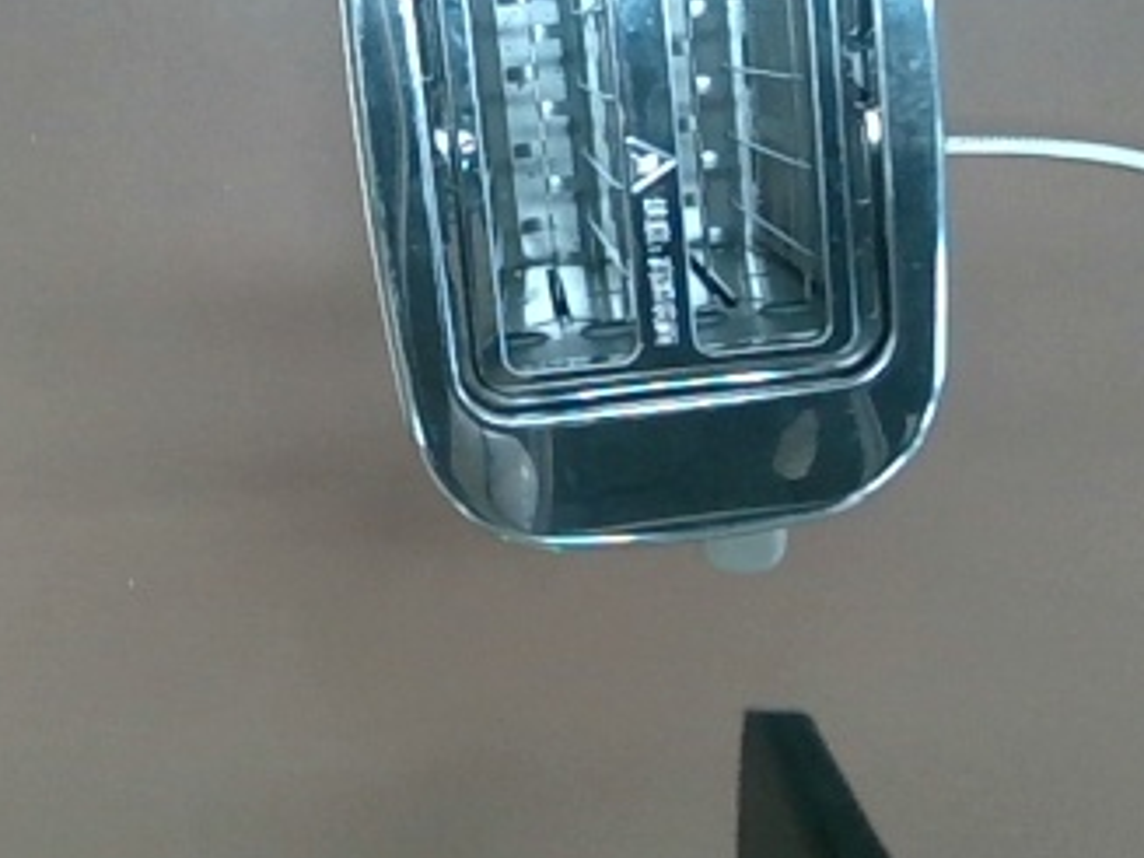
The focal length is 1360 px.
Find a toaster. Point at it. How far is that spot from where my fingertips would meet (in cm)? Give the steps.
Where the fingertips would meet: at (353, 740), depth: about 16.4 cm
Toaster: at (638, 68), depth: about 36.4 cm
Forward = object depth - fingertip depth = 36.4 - 16.4 = 20.0 cm
Right of the fingertips: about 6.3 cm
Down from the fingertips: about -10.8 cm
Distance = sqrt(forward^2 + right^2 + down^2) = sqrt(20.0^2 + 6.3^2 + (-10.8)^2) = 23.6 cm
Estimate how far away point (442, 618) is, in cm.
57.8
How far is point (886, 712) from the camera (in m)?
0.581
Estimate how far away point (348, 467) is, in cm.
56.8
